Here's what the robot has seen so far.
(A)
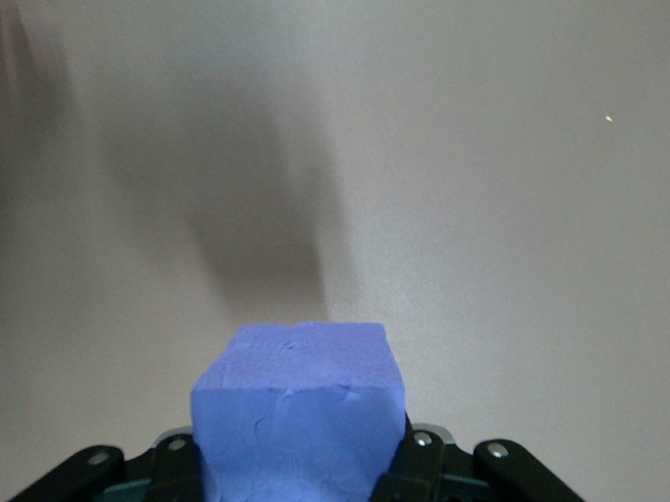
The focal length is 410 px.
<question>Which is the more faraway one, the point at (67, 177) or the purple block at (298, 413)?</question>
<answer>I think the point at (67, 177).</answer>
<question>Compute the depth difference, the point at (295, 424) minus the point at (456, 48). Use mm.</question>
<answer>Something like -146 mm.</answer>
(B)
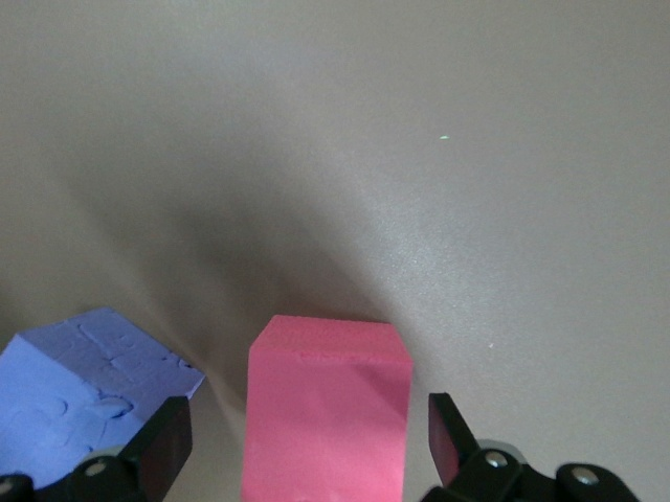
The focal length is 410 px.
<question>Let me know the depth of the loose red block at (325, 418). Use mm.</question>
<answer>The camera is 147 mm from the loose red block at (325, 418).</answer>
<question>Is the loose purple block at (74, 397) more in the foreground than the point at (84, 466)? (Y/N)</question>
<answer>N</answer>
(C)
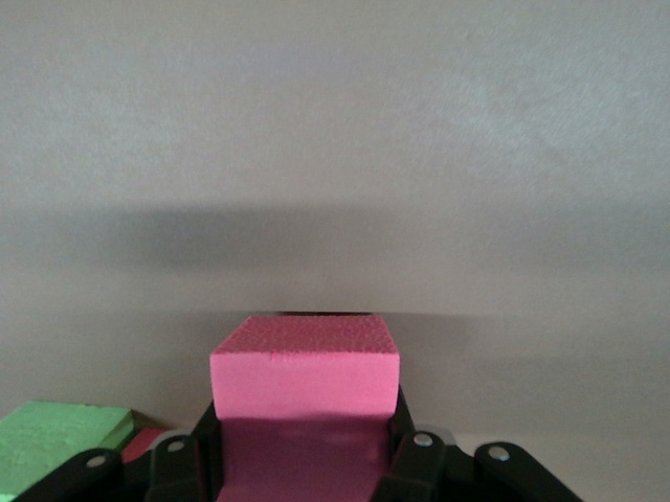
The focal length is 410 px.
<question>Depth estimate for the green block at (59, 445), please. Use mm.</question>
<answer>It's roughly 192 mm from the lens.</answer>
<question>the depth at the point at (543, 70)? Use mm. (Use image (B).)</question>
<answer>Its depth is about 196 mm.</answer>
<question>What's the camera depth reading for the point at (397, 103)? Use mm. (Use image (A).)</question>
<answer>I'd say 256 mm.</answer>
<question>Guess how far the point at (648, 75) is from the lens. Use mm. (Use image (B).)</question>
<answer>Looks like 196 mm.</answer>
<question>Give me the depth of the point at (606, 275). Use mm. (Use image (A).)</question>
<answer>It's 278 mm away.</answer>
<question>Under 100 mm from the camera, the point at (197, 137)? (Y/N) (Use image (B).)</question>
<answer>N</answer>
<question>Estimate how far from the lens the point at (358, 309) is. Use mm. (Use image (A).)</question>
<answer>Roughly 271 mm.</answer>
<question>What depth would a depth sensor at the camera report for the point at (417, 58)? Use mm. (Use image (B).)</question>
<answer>I'd estimate 196 mm.</answer>
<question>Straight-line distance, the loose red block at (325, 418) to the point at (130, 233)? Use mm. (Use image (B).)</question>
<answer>Approximately 131 mm.</answer>
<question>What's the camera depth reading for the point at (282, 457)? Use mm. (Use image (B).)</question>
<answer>Somewhere near 148 mm.</answer>
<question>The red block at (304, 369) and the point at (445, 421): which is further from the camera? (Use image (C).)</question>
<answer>The point at (445, 421), it's more distant.</answer>
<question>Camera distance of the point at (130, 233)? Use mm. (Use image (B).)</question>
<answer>I'd estimate 200 mm.</answer>
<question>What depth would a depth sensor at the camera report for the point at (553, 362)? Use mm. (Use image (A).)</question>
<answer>Roughly 284 mm from the viewpoint.</answer>
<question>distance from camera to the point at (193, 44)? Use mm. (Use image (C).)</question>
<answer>Roughly 177 mm from the viewpoint.</answer>
